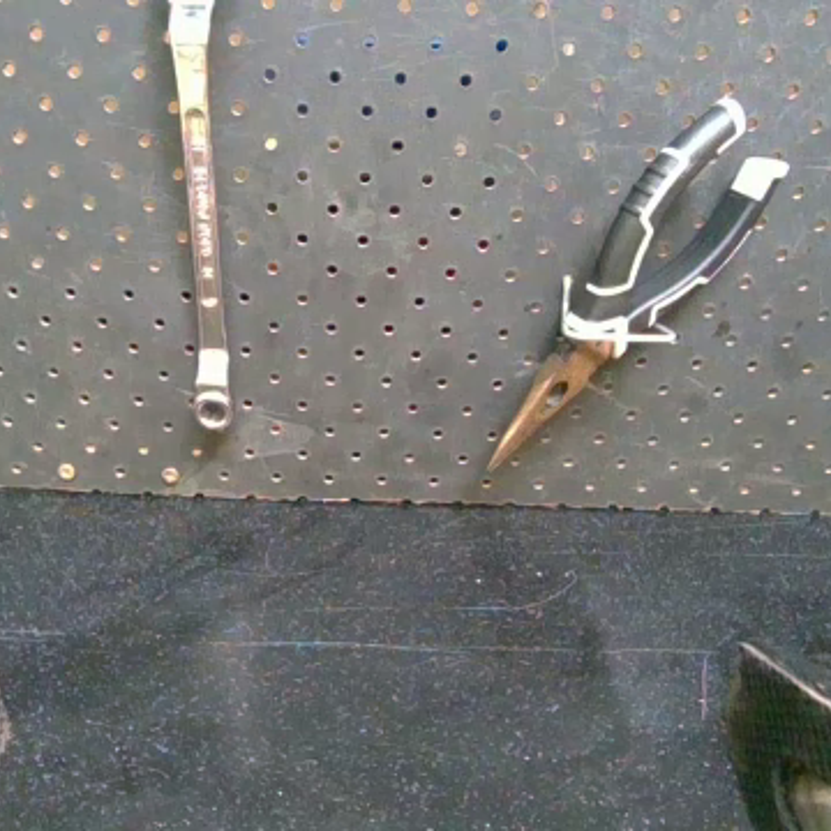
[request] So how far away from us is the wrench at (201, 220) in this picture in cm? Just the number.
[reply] 31.7
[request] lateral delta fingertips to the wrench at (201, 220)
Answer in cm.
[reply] 6.8 left
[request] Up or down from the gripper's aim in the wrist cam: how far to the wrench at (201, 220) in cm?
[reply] 0.9 up
